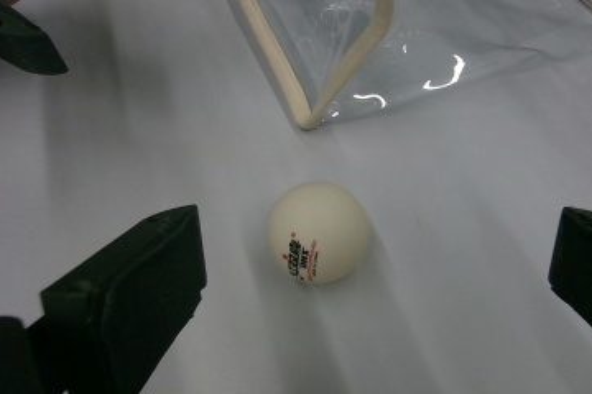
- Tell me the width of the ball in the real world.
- That'd be about 38 mm.
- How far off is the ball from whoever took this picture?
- 123 mm, roughly.
